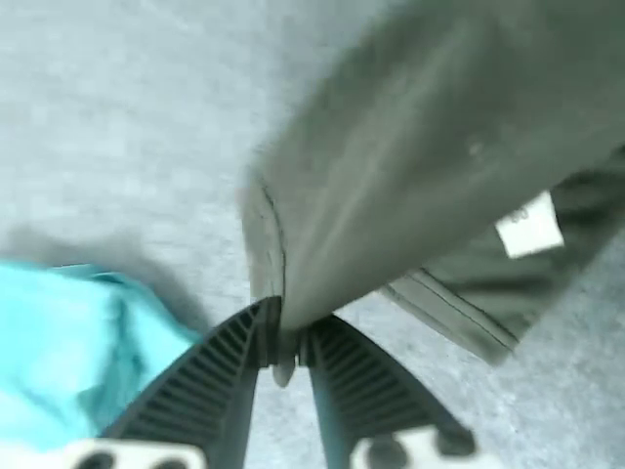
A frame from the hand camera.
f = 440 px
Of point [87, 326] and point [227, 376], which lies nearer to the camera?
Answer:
Point [227, 376].
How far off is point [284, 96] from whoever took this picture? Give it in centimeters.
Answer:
22.0 centimetres.
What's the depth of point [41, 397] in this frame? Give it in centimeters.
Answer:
22.9 centimetres.
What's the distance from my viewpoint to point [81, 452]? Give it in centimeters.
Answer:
7.2 centimetres.
